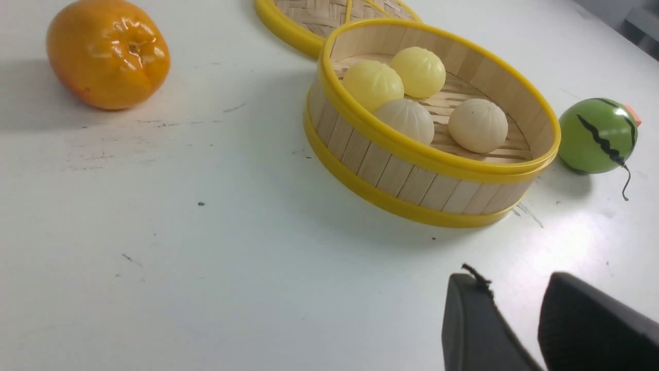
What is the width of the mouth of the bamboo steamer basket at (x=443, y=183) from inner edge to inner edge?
21.1 cm
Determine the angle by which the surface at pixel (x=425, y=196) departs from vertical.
2 degrees
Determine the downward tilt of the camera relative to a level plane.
41 degrees
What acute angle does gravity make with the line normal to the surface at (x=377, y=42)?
82 degrees
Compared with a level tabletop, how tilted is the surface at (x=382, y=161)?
87 degrees
